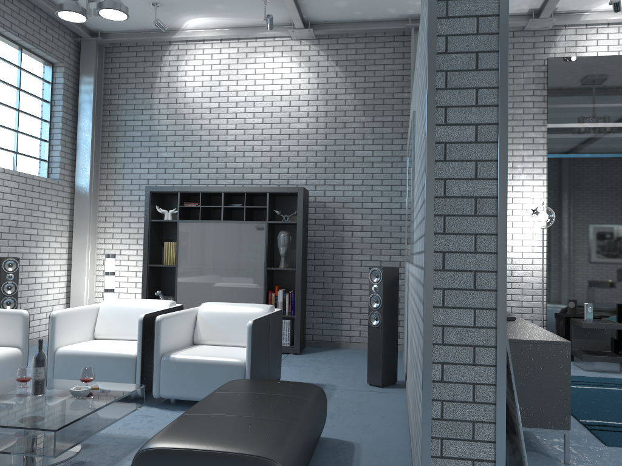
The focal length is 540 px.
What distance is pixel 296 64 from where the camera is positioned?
688 centimetres

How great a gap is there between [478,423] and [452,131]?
114 cm

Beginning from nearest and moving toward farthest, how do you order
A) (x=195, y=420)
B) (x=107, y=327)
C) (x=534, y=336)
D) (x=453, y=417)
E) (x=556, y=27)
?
(x=453, y=417), (x=195, y=420), (x=534, y=336), (x=107, y=327), (x=556, y=27)

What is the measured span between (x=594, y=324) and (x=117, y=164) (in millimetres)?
6055

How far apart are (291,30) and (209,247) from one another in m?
2.82

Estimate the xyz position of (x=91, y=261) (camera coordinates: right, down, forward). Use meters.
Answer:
(-2.88, 0.38, 7.07)

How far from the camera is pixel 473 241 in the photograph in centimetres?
209

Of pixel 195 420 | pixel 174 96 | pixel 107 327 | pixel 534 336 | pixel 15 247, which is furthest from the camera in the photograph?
pixel 174 96

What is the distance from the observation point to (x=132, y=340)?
4.62m

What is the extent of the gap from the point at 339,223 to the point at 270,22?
2472 mm

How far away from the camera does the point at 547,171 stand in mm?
6203

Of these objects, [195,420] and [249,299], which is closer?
[195,420]

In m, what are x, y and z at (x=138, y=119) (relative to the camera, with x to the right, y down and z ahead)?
(-2.29, -1.51, 7.18)

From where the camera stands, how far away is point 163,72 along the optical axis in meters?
7.15

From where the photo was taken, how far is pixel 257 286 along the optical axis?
20.4 ft

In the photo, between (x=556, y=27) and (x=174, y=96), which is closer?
(x=556, y=27)

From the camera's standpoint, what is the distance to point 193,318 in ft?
14.9

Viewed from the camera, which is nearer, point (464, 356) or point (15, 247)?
point (464, 356)

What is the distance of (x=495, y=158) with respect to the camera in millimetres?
2092

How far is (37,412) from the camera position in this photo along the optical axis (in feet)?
9.01

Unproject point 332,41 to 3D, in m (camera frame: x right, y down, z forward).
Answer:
(0.27, -2.43, 6.82)

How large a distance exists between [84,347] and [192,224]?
2473 millimetres

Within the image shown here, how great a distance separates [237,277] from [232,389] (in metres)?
3.20
